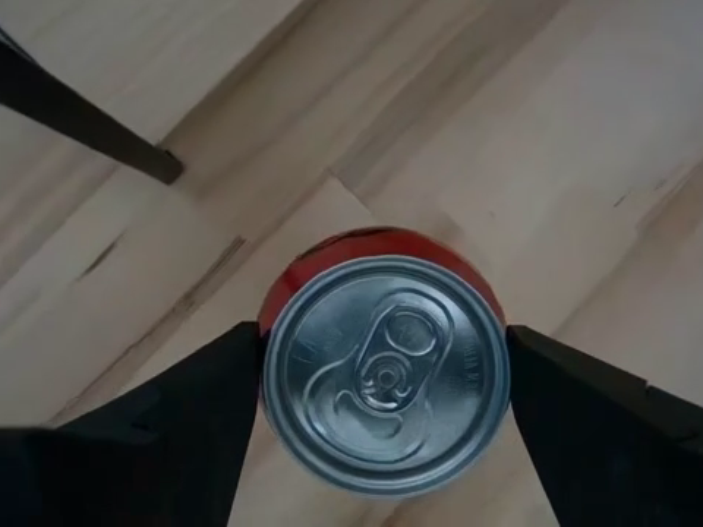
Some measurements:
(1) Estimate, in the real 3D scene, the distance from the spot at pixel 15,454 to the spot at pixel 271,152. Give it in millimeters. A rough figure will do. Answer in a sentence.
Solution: My estimate is 195 millimetres.
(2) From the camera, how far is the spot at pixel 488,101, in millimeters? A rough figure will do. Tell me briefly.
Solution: Approximately 229 millimetres.
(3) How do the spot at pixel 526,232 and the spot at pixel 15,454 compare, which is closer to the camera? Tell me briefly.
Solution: the spot at pixel 15,454
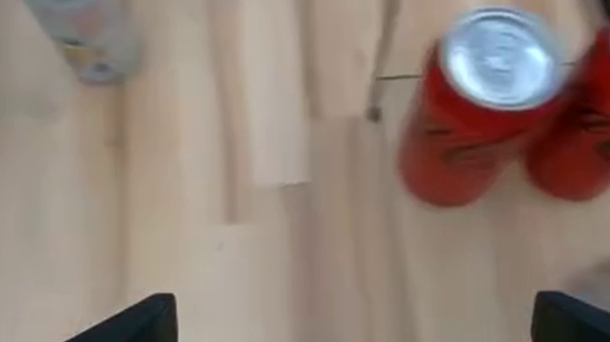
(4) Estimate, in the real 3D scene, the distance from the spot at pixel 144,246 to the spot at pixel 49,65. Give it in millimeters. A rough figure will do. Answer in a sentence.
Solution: My estimate is 175 millimetres.
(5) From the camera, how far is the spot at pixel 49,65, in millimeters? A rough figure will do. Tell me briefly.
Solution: Approximately 459 millimetres.
